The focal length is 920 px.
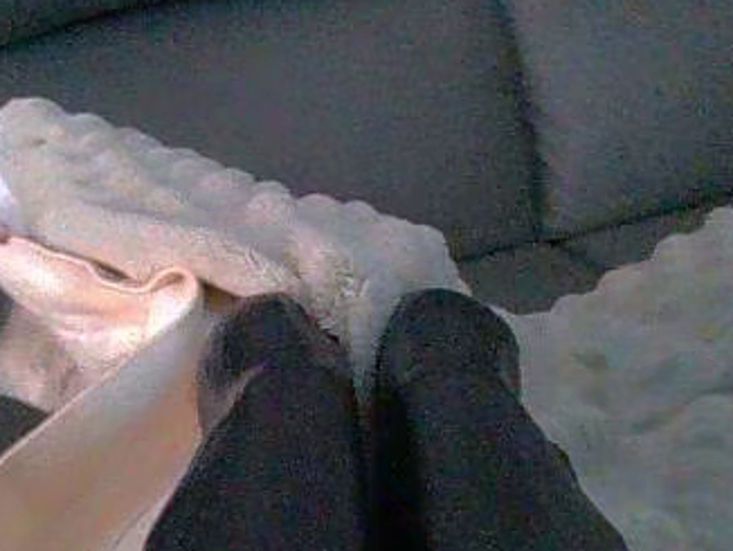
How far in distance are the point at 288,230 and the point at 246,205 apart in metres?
0.017

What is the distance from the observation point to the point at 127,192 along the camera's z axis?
0.142 m

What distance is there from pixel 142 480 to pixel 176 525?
0.035 m

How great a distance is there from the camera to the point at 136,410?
100mm

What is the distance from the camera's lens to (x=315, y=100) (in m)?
0.724

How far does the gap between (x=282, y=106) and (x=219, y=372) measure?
64.4cm

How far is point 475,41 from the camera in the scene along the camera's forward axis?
30.98 inches

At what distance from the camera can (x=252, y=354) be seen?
84 millimetres

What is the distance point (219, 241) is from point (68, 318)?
39 millimetres

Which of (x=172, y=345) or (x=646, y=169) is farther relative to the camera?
(x=646, y=169)

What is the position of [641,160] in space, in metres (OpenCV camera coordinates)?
(0.242, -0.101, 0.833)

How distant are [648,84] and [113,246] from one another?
77.2 cm

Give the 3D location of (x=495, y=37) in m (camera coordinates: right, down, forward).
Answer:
(0.109, -0.203, 0.795)

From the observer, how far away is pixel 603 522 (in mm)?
69

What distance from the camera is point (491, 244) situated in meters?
0.799

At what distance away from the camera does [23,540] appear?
3.63 inches

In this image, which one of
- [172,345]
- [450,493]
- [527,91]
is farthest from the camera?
[527,91]

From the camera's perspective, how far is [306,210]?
123mm

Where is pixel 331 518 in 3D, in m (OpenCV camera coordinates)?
(-0.002, 0.017, 0.063)

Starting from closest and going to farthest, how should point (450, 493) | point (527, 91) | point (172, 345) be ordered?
point (450, 493)
point (172, 345)
point (527, 91)

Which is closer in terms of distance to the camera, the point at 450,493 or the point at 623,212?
the point at 450,493

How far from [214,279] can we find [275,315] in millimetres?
23

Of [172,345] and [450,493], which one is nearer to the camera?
[450,493]
